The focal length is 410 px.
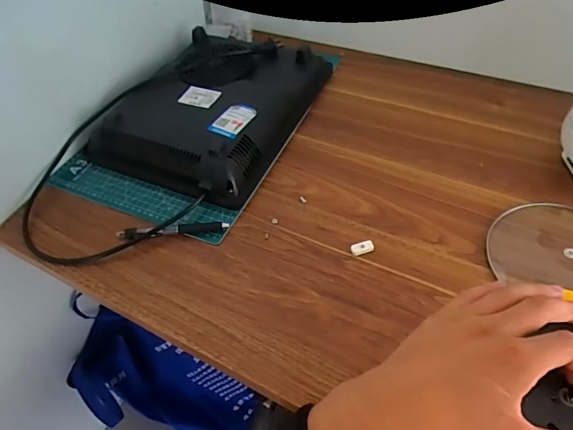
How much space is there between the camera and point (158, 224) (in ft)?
1.699

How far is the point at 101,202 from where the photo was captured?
0.558 meters

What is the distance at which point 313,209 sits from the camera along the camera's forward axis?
525mm

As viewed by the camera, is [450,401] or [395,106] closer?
[450,401]

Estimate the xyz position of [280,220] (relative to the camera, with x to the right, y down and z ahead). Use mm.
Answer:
(-8, 8, 516)

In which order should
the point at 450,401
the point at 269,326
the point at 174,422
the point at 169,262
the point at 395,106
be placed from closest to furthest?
the point at 450,401
the point at 269,326
the point at 169,262
the point at 395,106
the point at 174,422

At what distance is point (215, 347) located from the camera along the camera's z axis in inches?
16.45

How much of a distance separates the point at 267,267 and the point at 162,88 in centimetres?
34.6

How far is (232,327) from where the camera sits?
1.407 feet

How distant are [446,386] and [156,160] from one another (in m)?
0.456

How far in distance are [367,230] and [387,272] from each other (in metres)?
0.061

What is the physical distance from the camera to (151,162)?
560 mm

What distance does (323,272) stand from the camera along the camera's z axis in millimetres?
464

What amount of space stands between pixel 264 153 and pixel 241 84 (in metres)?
0.129

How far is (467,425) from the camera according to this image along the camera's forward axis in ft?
0.739

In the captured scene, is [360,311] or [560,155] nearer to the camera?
[360,311]

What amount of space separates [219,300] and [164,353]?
553 mm

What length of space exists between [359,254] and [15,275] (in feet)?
2.071

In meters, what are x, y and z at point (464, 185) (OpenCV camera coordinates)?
(0.234, -0.039, 0.533)

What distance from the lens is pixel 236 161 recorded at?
536 millimetres

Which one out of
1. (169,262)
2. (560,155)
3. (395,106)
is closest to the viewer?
(169,262)

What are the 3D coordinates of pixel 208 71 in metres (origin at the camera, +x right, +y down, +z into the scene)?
(-0.125, -0.229, 0.649)

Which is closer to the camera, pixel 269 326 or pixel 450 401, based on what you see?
pixel 450 401
